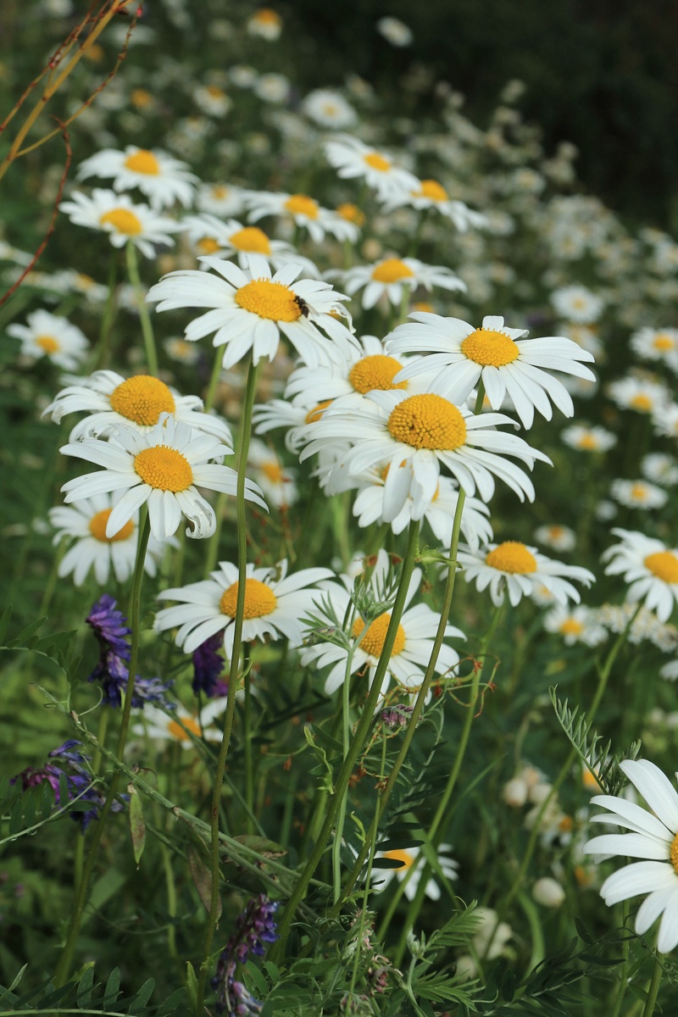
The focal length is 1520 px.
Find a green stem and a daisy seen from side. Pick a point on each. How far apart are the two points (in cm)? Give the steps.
Green stem: at (232, 691), depth ≈ 30.5 cm
Daisy seen from side: at (492, 361), depth ≈ 33.3 cm
Difference across the image ≈ 8.8 cm
Depth difference = 33.3 - 30.5 = 2.8 cm
Distance = √(difference across the image² + depth difference²) = √(8.8² + 2.8²) = 9.2 cm
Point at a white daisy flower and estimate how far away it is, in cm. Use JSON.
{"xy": [425, 447], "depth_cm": 31.5}
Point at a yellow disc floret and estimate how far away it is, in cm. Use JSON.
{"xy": [428, 423], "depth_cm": 31.5}
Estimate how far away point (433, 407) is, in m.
0.32
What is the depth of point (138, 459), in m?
0.33
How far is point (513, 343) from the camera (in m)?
0.34
